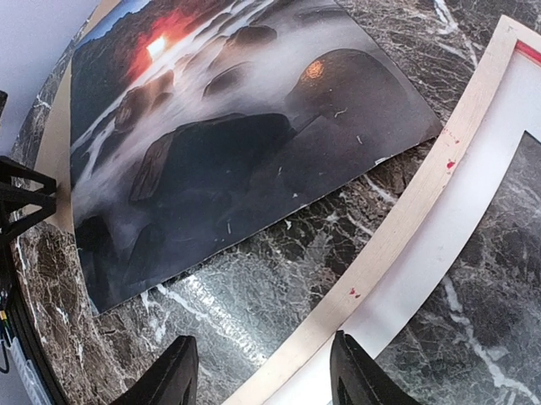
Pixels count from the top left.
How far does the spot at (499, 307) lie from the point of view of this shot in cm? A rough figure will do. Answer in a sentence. From where the picture was taken, the spot at (499, 307) is about 11 centimeters away.
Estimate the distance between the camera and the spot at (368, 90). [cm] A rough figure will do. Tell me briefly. The spot at (368, 90) is at a depth of 16 centimeters.
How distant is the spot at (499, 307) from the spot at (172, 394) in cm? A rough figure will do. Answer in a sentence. A string stretched from the spot at (172, 394) to the spot at (499, 307) would measure 15 centimeters.
